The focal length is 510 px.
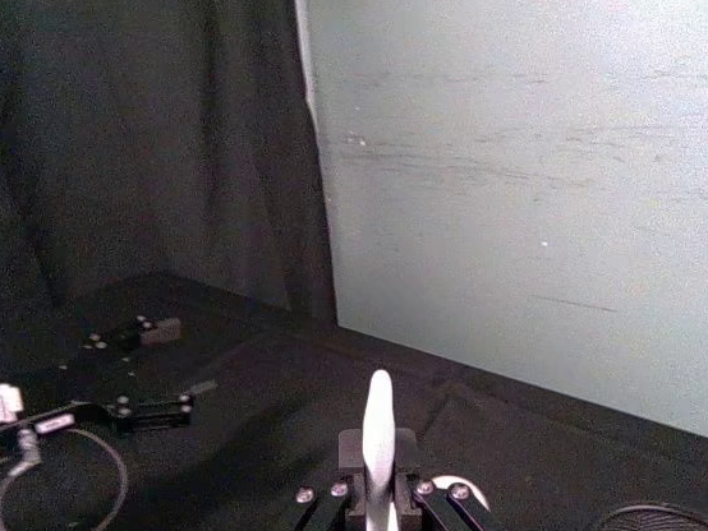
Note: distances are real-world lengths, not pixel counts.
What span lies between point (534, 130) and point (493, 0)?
0.185 metres

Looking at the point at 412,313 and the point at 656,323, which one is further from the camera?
the point at 412,313

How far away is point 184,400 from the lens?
37.6 centimetres

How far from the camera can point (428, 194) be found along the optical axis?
84.5 centimetres

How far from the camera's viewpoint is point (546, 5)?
646 mm

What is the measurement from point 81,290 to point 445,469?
638mm

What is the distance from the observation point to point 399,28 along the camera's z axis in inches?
30.18

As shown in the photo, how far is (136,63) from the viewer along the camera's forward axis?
732 millimetres

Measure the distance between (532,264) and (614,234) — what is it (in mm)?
126

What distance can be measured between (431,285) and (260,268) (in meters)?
0.326

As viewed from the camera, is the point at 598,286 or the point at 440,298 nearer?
the point at 598,286

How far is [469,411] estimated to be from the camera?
490 millimetres

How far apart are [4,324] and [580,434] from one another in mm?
755

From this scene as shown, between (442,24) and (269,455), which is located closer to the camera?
(269,455)

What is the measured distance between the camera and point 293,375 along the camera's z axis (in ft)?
1.844

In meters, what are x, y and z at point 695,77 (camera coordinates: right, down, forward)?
(0.400, -0.221, 0.590)

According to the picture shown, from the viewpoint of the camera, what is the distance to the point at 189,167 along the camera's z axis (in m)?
0.839

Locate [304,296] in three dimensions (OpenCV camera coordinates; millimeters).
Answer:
(-98, 62, 999)

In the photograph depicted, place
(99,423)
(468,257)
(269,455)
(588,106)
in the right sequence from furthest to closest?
(468,257) → (588,106) → (269,455) → (99,423)

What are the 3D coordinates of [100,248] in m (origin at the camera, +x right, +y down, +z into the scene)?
(-0.405, -0.027, 0.789)

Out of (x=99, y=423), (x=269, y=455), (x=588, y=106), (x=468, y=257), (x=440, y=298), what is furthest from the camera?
(x=440, y=298)

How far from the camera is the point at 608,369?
30.71 inches

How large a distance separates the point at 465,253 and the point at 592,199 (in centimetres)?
21.6
